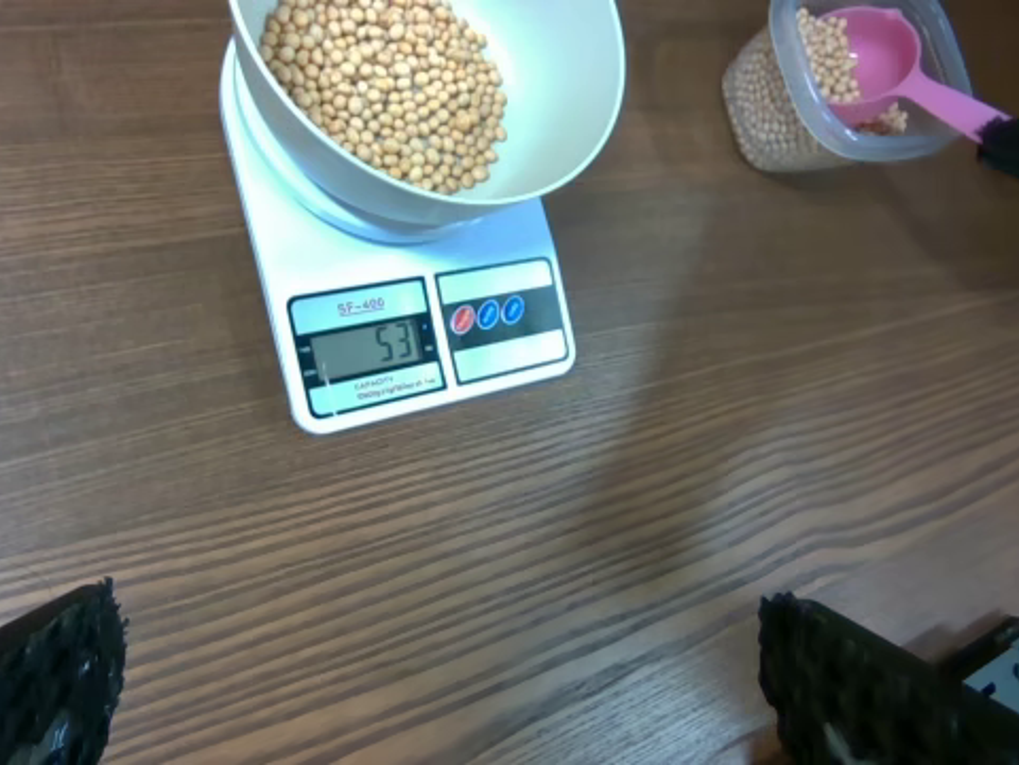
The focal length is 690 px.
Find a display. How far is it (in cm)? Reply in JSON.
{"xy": [355, 351], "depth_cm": 31.3}
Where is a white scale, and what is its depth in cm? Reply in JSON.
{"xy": [421, 326], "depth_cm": 32.8}
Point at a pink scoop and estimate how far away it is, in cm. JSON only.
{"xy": [884, 39], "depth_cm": 43.2}
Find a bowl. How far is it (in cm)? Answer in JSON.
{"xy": [557, 49], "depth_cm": 32.1}
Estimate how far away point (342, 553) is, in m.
0.314
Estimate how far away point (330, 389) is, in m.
0.308
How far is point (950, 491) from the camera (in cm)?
48.9
